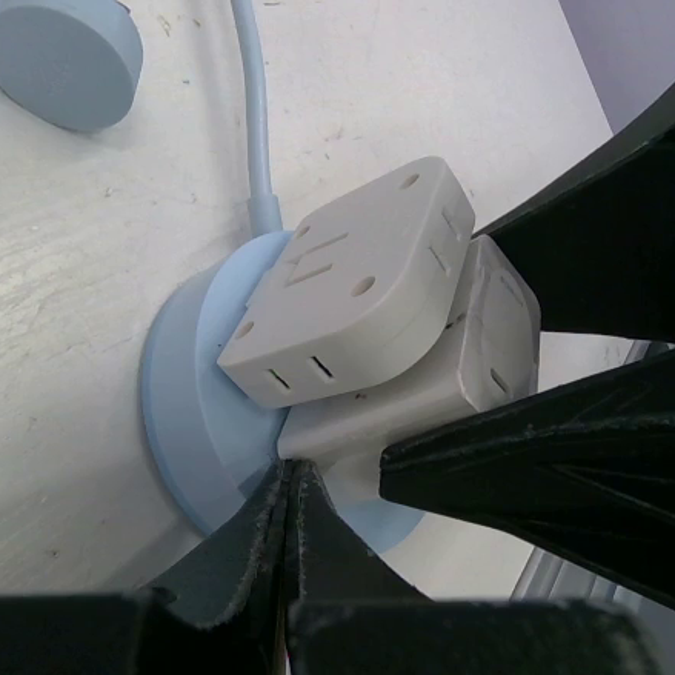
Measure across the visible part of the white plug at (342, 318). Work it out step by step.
Physical span ≈ 6.8 cm
Endpoints: (280, 407), (448, 170)
Span in the image = √((448 - 280)² + (407 - 170)²) = 291 px
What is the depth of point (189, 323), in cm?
15.4
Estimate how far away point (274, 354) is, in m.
0.130
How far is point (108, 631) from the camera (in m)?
0.032
